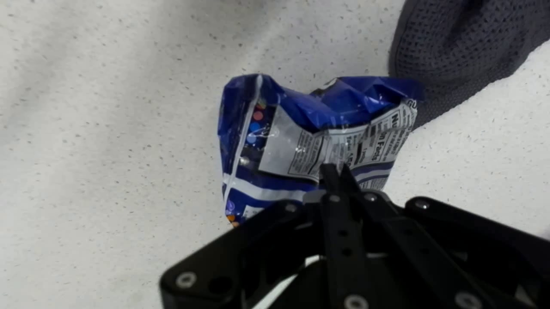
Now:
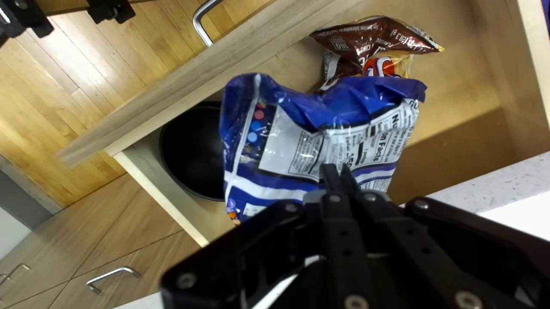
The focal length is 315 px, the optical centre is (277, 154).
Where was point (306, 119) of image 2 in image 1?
moved
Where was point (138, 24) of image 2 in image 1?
out of view
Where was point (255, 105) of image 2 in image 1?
moved
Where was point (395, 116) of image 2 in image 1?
moved
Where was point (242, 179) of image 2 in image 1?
moved
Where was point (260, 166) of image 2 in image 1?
moved
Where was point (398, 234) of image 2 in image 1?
on the gripper
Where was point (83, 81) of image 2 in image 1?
out of view
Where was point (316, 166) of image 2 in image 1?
moved
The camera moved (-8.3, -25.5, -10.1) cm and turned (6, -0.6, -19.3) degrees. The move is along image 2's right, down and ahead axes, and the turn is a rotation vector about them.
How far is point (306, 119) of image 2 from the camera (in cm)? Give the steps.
Same point in image 1: it moved, so can't triangulate
Estimated depth ≈ 16.0 cm
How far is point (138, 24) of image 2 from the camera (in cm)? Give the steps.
Same point in image 1: out of view, so can't triangulate
Estimated depth ≈ 100.8 cm
